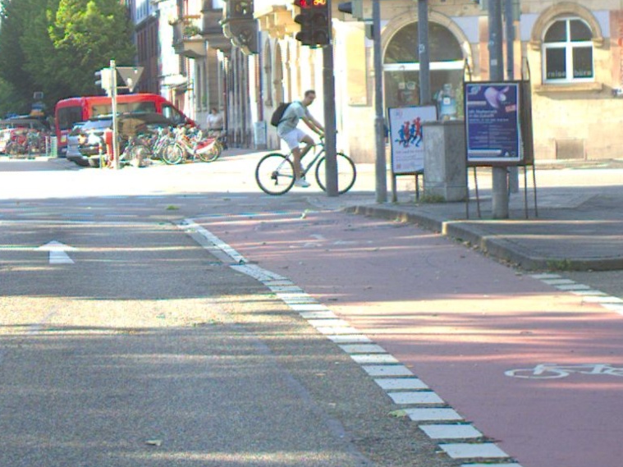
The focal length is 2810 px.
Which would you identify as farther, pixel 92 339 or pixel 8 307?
pixel 8 307

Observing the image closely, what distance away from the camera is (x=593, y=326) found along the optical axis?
1839 cm

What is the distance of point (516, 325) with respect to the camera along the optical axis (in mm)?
18499

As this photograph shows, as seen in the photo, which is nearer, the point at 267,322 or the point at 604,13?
the point at 267,322

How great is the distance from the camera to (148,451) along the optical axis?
1226 cm

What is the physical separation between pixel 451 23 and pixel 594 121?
470cm

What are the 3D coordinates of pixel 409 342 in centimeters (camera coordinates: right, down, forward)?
(60, 67, 1738)

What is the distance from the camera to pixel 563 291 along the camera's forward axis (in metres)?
21.6

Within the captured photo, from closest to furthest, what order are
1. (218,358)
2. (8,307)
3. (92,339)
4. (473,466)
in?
(473,466) → (218,358) → (92,339) → (8,307)

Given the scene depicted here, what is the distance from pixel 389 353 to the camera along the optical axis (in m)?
16.7

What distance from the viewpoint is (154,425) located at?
13.1m

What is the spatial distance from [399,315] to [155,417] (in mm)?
6194

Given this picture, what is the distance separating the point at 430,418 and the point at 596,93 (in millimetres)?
60598

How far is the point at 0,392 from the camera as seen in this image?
1472cm

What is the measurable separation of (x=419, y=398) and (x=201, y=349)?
3.11m

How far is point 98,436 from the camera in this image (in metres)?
12.7

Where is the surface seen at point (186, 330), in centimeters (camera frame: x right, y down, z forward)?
(-82, 63, 1856)

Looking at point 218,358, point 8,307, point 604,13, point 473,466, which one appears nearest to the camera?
point 473,466

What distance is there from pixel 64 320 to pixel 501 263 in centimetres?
638

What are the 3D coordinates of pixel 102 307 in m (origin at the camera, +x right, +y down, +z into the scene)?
(-1.54, 0.54, 20.62)

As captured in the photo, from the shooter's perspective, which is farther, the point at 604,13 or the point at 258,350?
the point at 604,13

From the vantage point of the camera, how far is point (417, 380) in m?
15.1

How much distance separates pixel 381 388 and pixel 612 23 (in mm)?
64835
